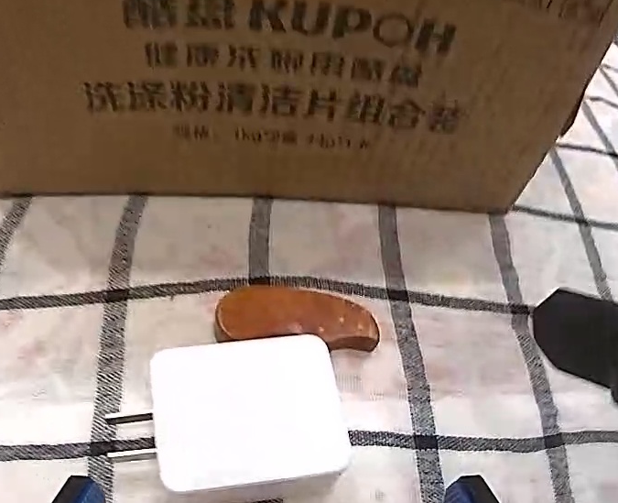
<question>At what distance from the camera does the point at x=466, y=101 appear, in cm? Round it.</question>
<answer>19</answer>
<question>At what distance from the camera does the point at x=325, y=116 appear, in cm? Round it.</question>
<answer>20</answer>
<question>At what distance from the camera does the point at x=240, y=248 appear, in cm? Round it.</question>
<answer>21</answer>
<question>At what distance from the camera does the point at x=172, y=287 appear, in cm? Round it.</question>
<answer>20</answer>
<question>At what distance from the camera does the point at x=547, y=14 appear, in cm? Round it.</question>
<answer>16</answer>
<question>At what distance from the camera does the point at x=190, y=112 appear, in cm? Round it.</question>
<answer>19</answer>
